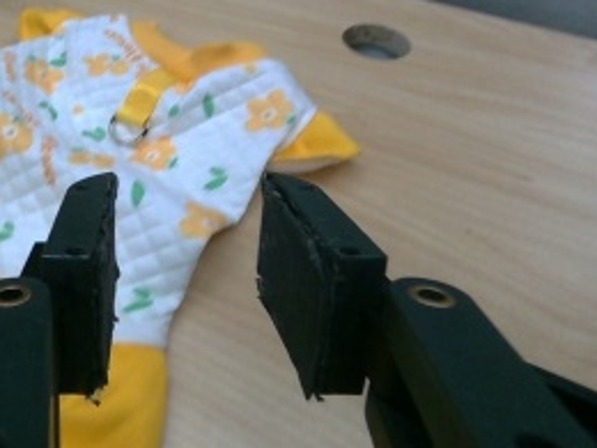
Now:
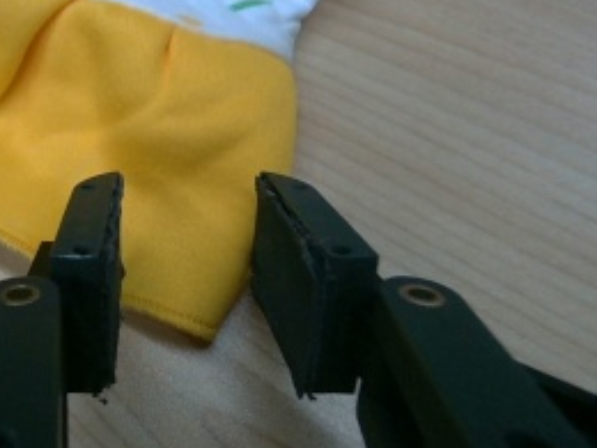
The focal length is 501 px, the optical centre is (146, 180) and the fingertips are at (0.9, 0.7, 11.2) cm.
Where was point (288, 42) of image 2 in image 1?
[162, 334]
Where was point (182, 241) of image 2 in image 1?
out of view
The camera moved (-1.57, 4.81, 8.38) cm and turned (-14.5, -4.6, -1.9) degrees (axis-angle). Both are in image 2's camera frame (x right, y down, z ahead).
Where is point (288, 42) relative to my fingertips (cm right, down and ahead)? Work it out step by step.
Match in image 1: (162, 334)
Lens distortion: small
With the camera's turn undone = (162, 334) rotated by (14.5, 4.6, 1.9) degrees = (198, 204)
Parallax in y = 204 − 42 = 162 px
Pixels from centre = 204 − 180 = 24 px
Depth = (focal length × move down − pixels from centre × move ahead) / parallax = (501 × 4.81 − 24 × 8.38) / 162 = (2409.81 − 201.12) / 162 = 2208.69 / 162 = 13.6 cm
Right of the camera = (x − centre x) × depth / focal length = (288 − 146) × 13.6 / 501 = 3.9 cm
Down from the camera = (y − centre y) × depth / focal length = (42 − 180) × 13.6 / 501 = -3.7 cm
From the fingertips = (right, down, depth) − fingertips = (3.9, -3.7, 13.6) − (0.9, 0.7, 11.2) = (3.0, -4.4, 2.4) cm
Is that point where the fingertips would close? no
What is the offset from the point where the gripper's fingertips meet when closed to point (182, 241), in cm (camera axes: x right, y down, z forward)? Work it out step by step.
Match in image 1: out of view, so can't triangulate
Depth ≈ 9.5 cm
Right of the camera = (x − centre x) × depth / focal length = (182 − 146) × 9.5 / 501 = 0.7 cm
Down from the camera = (y − centre y) × depth / focal length = (241 − 180) × 9.5 / 501 = 1.2 cm
From the fingertips = (right, down, depth) − fingertips = (0.7, 1.2, 9.5) − (0.9, 0.7, 11.2) = (-0.2, 0.5, -1.7) cm
Is that point where the fingertips would close? yes
